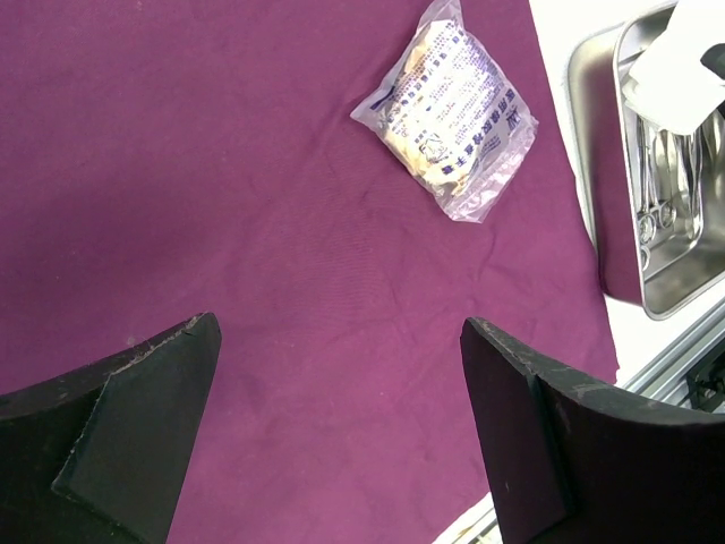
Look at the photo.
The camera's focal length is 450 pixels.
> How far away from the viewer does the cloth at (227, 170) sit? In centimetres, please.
about 24.5 centimetres
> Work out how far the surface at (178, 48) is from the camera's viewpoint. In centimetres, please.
about 22.2 centimetres
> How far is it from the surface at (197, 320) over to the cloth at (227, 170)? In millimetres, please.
about 131 millimetres
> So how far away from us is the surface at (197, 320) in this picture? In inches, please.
about 5.4 inches
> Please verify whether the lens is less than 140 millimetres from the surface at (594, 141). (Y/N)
N
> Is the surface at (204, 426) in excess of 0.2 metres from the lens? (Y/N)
Y
